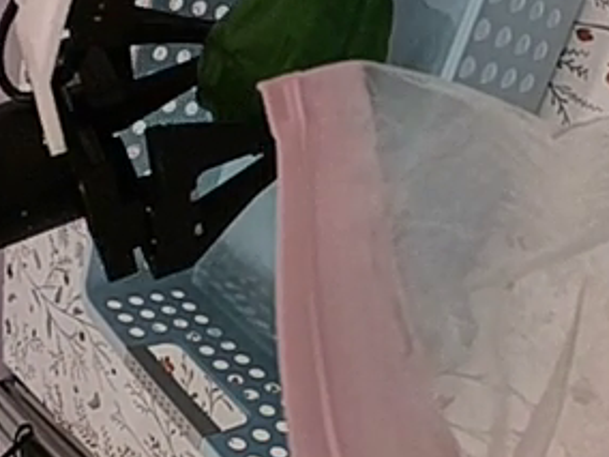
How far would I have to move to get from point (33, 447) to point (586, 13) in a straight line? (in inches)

26.8 in

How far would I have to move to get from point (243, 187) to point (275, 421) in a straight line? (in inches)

5.5 in

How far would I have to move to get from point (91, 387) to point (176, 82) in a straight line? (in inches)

14.8 in

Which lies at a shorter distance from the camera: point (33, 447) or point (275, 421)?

point (275, 421)

